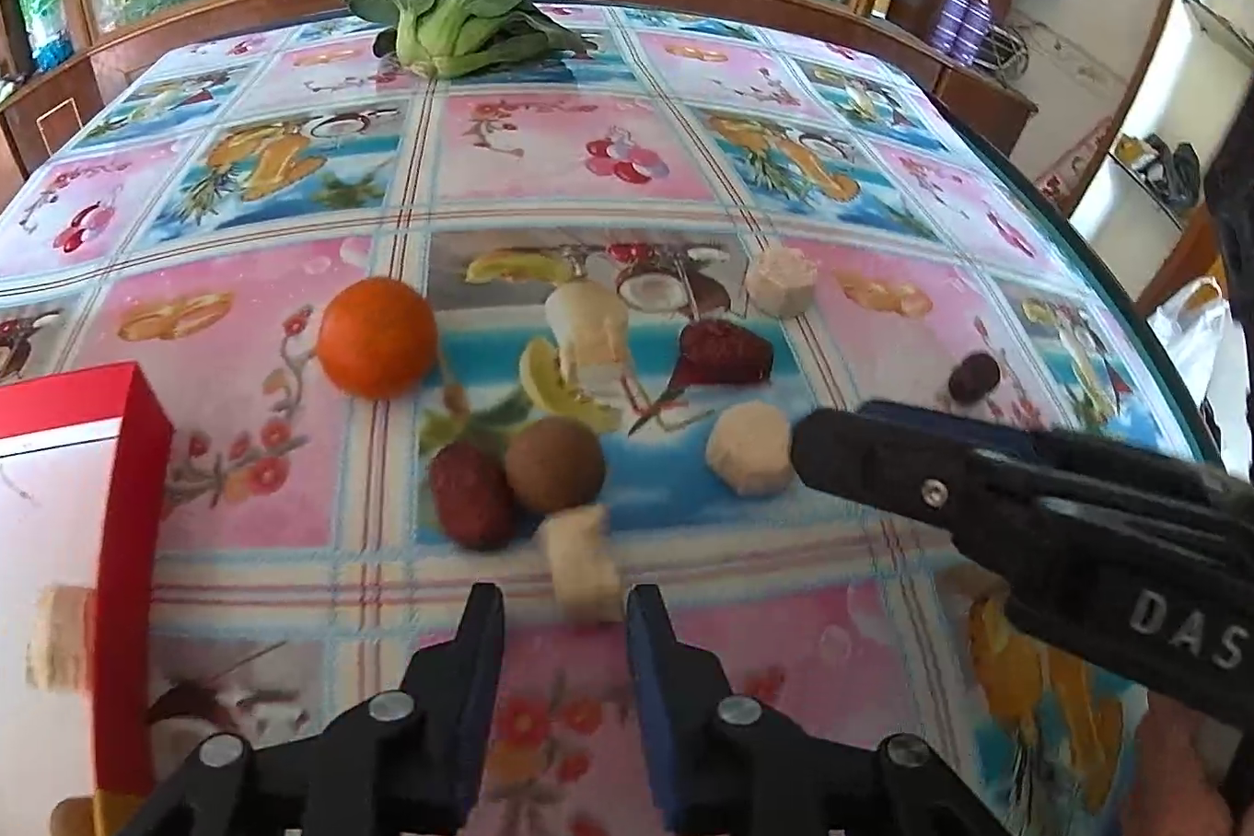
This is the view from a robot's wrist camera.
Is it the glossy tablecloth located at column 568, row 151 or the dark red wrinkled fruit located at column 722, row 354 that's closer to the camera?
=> dark red wrinkled fruit
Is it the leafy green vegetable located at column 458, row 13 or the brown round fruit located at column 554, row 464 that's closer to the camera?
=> brown round fruit
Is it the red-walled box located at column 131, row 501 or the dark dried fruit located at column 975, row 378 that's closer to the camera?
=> red-walled box
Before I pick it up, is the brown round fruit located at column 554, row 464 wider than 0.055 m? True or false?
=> False.
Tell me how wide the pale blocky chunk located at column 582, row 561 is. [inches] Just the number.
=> 0.6
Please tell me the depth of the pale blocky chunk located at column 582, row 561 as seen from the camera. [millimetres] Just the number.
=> 116
